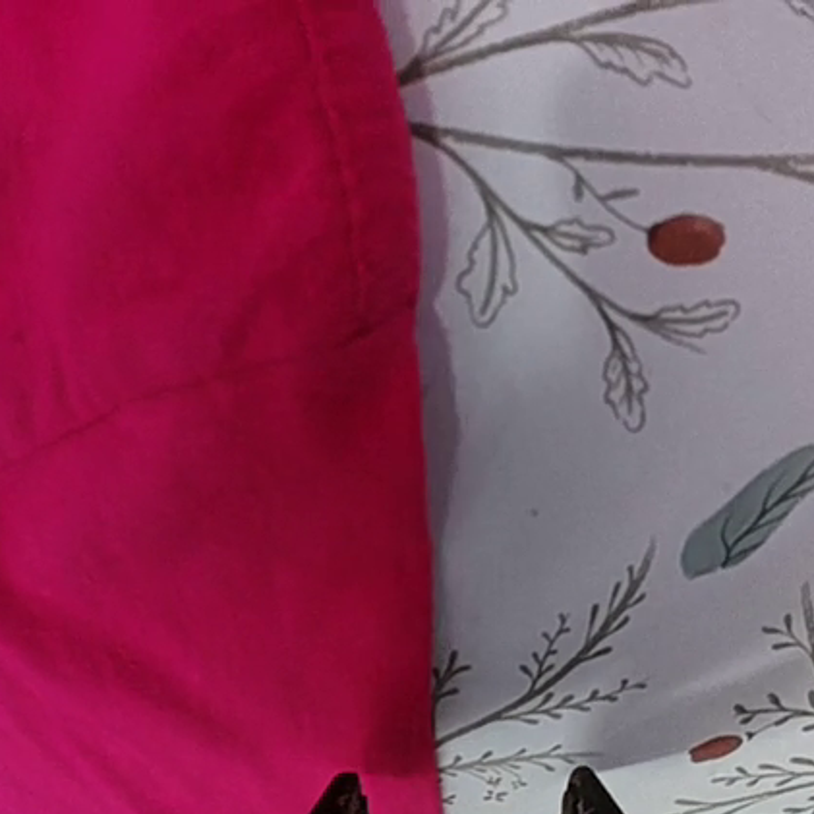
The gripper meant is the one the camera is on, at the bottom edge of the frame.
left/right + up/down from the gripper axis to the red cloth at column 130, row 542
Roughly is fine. 0.05 meters left, then 0.04 meters up
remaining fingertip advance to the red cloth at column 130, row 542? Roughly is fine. 0.01 meters
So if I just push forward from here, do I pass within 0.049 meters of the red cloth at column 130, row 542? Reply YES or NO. NO
